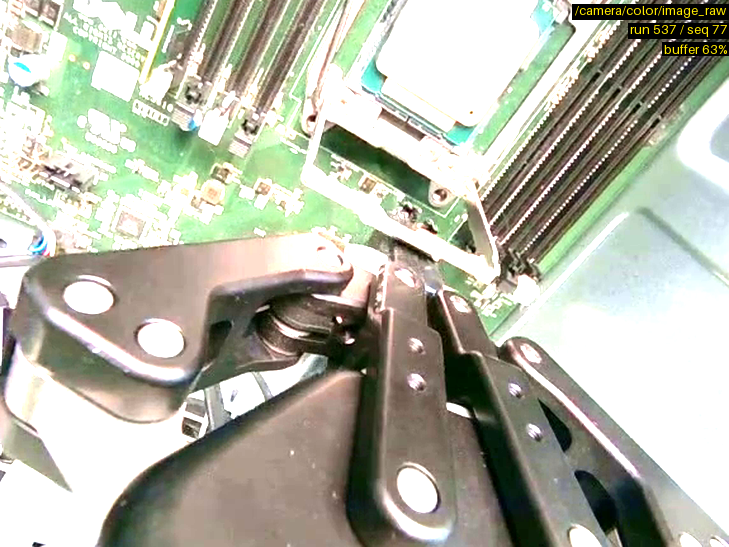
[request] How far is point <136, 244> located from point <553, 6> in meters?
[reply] 0.18 m
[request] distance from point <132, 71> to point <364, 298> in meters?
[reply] 0.12 m
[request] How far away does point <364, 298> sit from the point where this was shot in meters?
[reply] 0.12 m
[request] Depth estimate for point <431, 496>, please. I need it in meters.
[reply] 0.06 m
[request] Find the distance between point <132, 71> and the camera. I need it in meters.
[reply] 0.17 m
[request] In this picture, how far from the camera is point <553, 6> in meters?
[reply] 0.16 m
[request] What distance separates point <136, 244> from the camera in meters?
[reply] 0.21 m
